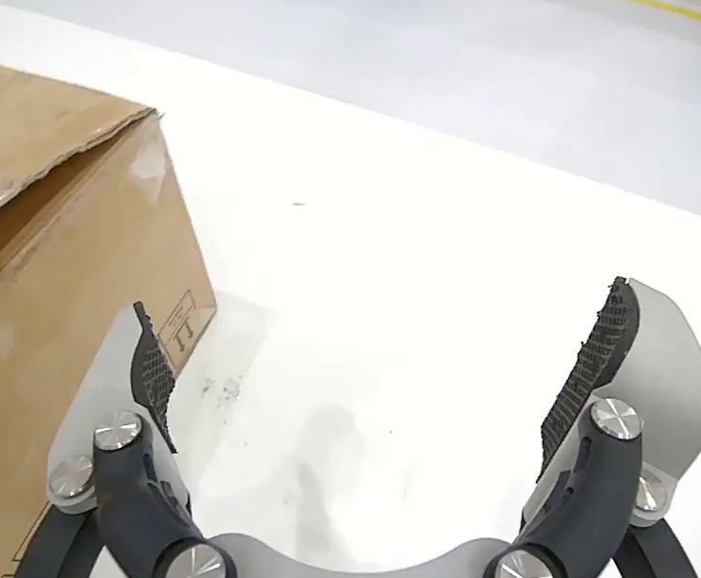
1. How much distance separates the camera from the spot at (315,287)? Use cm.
33.5 cm
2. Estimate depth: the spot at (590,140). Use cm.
140.4 cm
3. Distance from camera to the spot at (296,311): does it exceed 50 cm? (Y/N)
N
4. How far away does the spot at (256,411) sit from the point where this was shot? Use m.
0.286 m
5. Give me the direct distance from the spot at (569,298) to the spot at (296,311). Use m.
0.209 m
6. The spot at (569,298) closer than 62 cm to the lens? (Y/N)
Y
